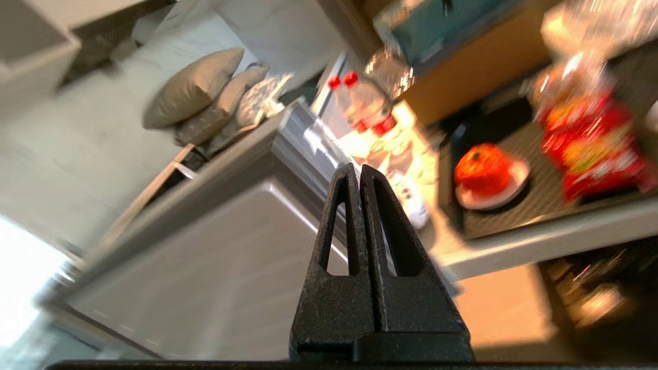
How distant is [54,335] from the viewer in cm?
62.5

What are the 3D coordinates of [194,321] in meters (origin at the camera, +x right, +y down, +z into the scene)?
(-0.226, 0.228, 0.550)

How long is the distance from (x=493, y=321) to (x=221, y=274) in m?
1.13

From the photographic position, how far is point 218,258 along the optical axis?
0.44 metres

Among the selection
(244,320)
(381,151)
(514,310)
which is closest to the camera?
(244,320)

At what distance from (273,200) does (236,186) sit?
4.1 centimetres

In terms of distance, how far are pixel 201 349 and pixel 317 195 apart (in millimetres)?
452

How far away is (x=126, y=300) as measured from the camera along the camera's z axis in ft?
1.81

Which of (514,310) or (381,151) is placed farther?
(514,310)

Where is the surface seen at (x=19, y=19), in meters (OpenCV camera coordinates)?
(-1.067, -0.569, 1.134)

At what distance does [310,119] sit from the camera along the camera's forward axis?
0.36 meters

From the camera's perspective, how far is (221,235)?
405mm

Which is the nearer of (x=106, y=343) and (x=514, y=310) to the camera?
(x=106, y=343)

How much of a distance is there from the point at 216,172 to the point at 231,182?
2.1cm

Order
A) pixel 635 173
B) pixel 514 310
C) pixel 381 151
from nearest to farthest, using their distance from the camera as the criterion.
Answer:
1. pixel 635 173
2. pixel 381 151
3. pixel 514 310

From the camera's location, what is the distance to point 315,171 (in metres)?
0.34

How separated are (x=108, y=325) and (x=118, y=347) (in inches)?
3.35

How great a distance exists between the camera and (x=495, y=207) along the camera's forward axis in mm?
508

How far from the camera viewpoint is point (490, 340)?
1173 mm

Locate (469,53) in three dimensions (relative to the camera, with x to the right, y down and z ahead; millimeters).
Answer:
(277, -263, 654)

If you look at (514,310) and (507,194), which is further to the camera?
(514,310)

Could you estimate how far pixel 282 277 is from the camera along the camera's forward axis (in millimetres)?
438

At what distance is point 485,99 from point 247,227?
0.59m
